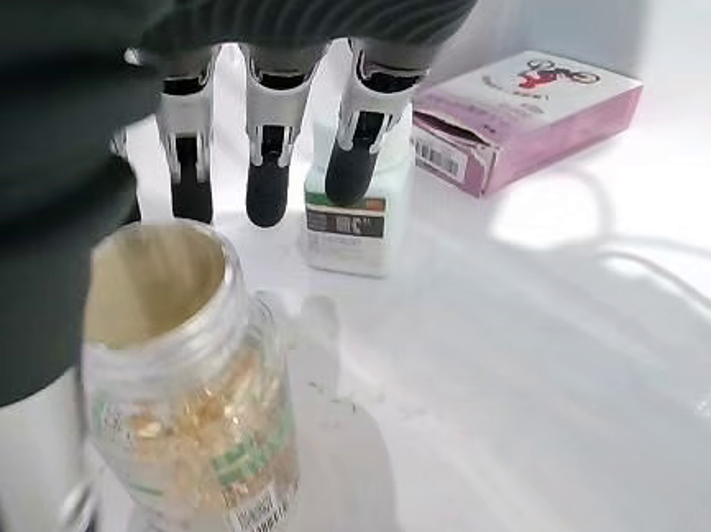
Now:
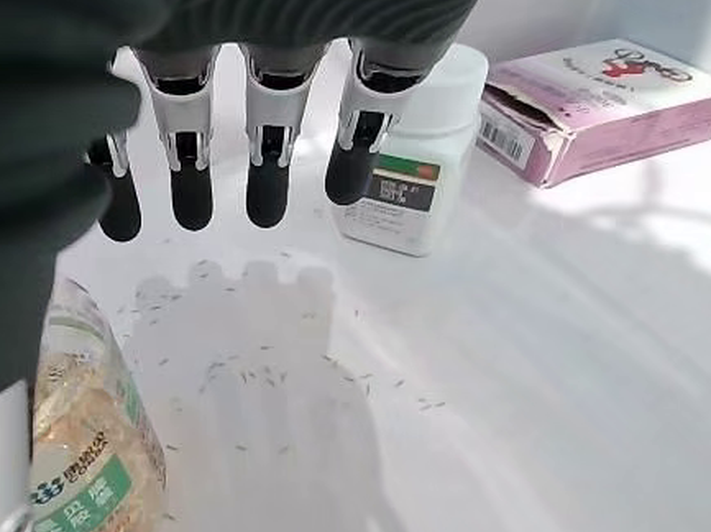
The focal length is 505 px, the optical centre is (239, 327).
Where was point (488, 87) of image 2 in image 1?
[418, 115]
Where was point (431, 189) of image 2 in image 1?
[380, 219]
